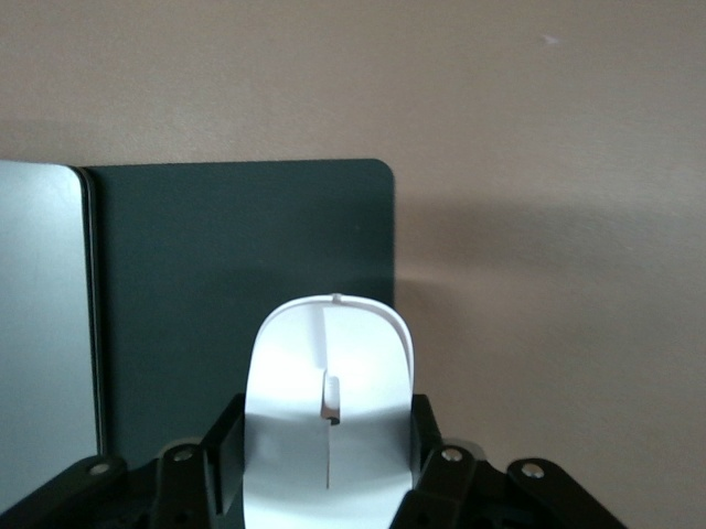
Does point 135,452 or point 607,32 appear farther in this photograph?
point 135,452

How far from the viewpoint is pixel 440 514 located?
8.6cm

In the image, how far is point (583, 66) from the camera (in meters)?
0.19

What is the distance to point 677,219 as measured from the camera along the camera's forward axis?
0.20 metres

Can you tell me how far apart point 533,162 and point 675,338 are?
0.382 ft

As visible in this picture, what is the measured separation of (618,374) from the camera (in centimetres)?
21.8

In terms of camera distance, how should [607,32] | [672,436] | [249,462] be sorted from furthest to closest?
[672,436] → [607,32] → [249,462]

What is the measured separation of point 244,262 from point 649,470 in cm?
23.9

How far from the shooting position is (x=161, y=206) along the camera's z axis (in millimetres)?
205

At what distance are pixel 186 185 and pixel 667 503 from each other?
300 millimetres

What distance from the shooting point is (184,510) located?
8.6 cm

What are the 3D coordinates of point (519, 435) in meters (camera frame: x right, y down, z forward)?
(0.086, 0.088, 0.224)

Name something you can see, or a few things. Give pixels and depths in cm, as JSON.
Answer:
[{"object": "mouse", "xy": [328, 413], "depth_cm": 13.6}]

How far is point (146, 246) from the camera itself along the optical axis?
0.682 feet

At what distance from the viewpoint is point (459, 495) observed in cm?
9.4

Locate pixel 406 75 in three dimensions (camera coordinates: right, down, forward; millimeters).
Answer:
(23, -89, 196)

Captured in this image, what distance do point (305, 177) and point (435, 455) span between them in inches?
5.36

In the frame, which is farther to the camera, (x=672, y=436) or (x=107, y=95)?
(x=672, y=436)
